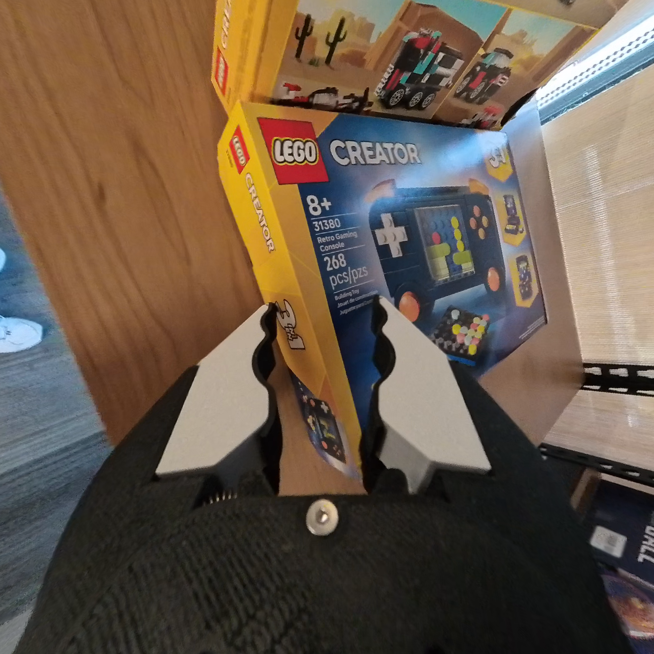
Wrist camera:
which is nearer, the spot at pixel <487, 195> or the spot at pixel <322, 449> the spot at pixel <322, 449>
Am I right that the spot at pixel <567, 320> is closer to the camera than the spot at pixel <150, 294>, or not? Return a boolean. false
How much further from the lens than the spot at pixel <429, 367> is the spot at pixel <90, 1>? roughly 3.8 centimeters
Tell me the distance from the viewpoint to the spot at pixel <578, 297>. roughly 44.9 centimeters
